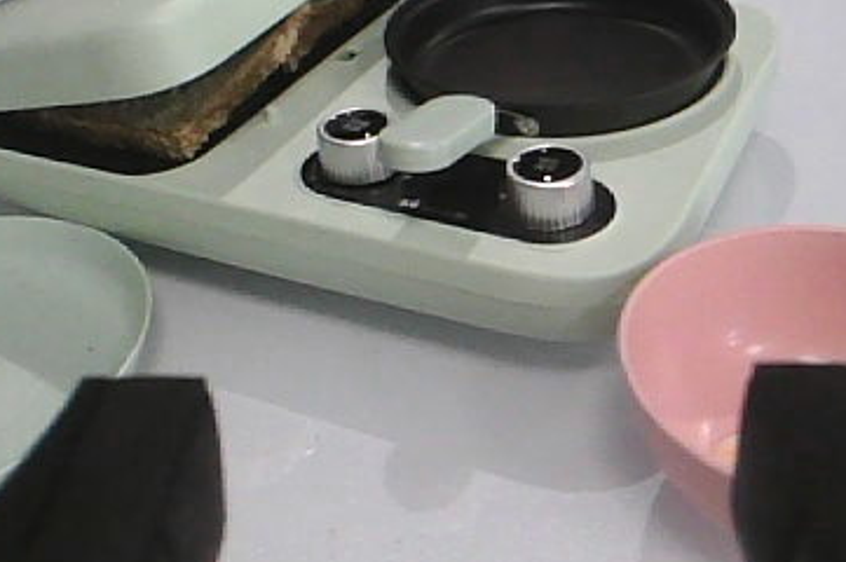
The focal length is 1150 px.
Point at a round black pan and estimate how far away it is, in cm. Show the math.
Position in the image: (584, 43)
Opposite edges: (387, 45), (729, 45)
Apparent span = 729 − 387 = 342 px
Actual span ≈ 15.7 cm
Depth = focal length × actual span / apparent span = 1150 × 15.7 / 342 = 52.8 cm
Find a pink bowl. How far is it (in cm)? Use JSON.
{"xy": [797, 293], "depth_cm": 41.3}
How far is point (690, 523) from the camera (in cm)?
38.1
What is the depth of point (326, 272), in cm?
45.7
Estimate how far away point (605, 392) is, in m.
0.436
